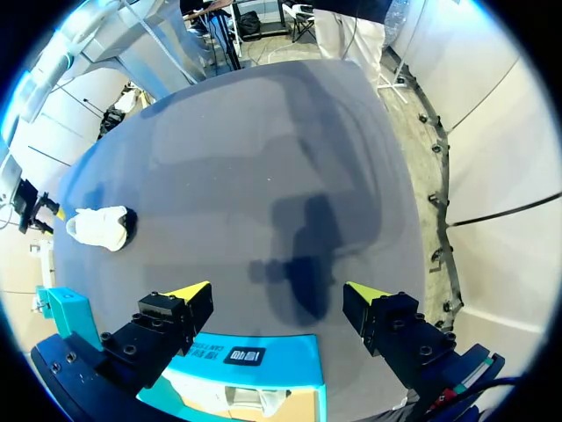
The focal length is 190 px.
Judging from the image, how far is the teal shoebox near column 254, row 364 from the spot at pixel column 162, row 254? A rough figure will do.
28 cm
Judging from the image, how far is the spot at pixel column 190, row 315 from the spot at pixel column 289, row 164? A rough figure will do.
30 cm
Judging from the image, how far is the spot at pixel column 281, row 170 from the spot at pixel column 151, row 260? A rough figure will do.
34 cm
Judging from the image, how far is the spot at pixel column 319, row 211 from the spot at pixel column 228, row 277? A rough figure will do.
20 cm
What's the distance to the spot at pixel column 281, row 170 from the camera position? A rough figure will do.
33 cm
